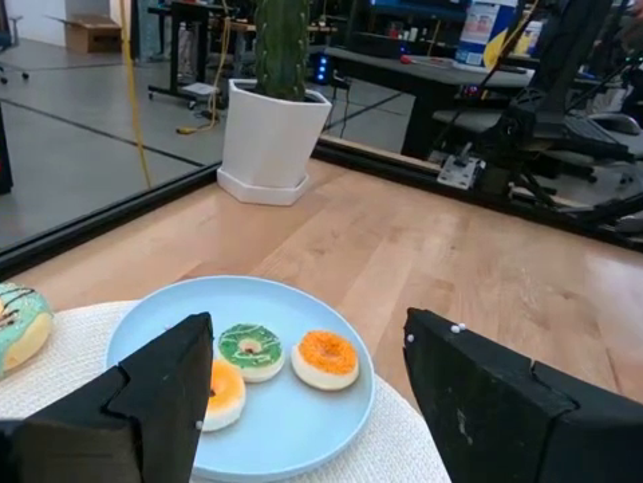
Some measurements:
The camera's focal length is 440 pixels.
> What depth does the camera see the light blue plate located at (x=298, y=424) at? No need to be exact. Reply in plain English.
The scene depth at the light blue plate located at (x=298, y=424) is 28 cm.
> Tell me the sideways offset of the green-iced donut located at (x=248, y=344) relative to the end effector. No need to be exact. Reply in plain English.
Laterally, the green-iced donut located at (x=248, y=344) lies away from the gripper tips by 2 cm left.
> How should the TCP move, along its own three axes, to reach the orange donut located at (x=324, y=361)? No need to be exact. Reply in plain English.
The arm brings its fingertips to the orange donut located at (x=324, y=361) by translating the gripper 3 cm right, 13 cm down and 17 cm forward.
> Camera frame question: should the TCP go up or down to point at the light blue plate located at (x=298, y=424)? Reply in plain English.
In my own camera frame, to point at the light blue plate located at (x=298, y=424) I have to go down.
